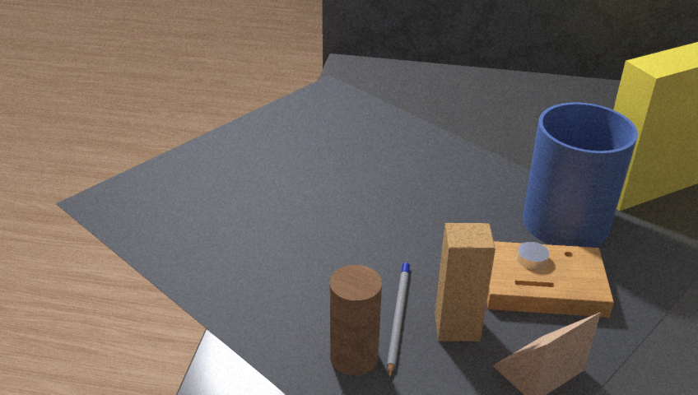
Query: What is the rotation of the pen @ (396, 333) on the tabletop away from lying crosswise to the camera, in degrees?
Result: 81
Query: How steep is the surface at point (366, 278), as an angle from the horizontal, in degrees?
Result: 0
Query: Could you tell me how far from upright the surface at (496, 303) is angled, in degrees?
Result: 0
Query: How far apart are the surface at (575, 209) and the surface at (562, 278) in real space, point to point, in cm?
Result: 7.5
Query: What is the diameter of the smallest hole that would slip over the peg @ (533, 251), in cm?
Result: 2.9
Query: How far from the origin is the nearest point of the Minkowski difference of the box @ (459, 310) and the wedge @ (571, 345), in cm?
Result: 2.6
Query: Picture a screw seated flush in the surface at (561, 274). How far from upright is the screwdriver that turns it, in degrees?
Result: 0
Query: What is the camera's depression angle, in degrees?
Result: 37
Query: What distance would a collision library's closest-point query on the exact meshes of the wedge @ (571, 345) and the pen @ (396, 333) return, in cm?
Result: 8.2
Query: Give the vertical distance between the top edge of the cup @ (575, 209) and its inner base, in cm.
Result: 11.6
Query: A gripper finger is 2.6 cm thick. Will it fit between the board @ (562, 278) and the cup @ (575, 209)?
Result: Nope
